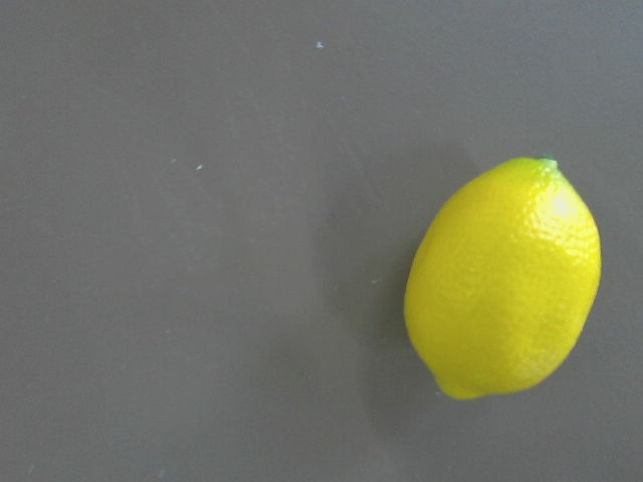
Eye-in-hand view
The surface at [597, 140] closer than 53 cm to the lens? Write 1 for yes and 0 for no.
1
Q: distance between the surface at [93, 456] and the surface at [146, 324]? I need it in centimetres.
5.6 cm
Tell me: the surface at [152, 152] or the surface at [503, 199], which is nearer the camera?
The surface at [503, 199]
